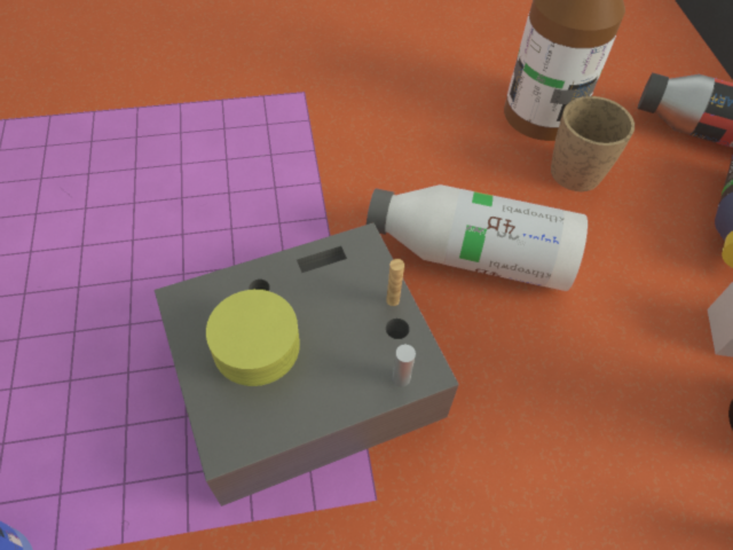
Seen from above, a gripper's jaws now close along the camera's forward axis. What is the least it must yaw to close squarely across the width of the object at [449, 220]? about 14°
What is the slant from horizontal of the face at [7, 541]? about 90°
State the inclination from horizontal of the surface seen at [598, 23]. about 58°
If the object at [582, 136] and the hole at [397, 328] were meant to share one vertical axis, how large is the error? about 9 in
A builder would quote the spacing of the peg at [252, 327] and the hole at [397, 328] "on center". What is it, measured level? about 3 in
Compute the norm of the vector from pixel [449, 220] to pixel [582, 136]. about 5 in
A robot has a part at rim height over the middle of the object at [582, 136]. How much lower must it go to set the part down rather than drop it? about 2 in
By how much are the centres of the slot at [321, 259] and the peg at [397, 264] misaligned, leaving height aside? about 2 in
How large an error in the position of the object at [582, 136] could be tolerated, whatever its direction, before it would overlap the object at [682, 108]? about 2 in
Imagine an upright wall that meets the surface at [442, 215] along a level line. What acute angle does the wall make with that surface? about 63°
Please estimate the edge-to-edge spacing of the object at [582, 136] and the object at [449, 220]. about 2 in
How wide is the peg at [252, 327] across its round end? about 2 in
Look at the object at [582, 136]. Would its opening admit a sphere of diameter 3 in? no
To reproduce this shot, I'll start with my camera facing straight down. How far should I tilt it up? about 34°
